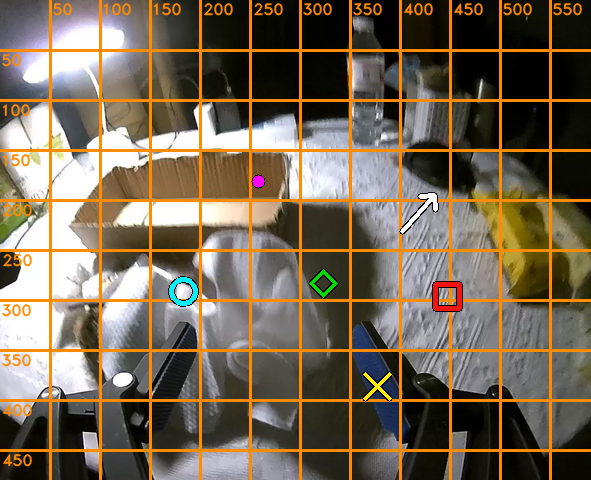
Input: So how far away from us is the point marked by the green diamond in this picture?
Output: 26.3 cm.
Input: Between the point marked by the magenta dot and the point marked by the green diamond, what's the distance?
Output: 15.7 cm.
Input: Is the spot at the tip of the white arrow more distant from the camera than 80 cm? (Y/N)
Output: N.
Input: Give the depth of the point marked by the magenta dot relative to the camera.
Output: 33.9 cm.
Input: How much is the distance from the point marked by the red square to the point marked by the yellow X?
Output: 20.0 cm.
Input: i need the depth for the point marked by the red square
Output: 24.1 cm.
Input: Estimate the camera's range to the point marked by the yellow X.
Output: 8.4 cm.
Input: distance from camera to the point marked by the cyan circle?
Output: 19.7 cm.
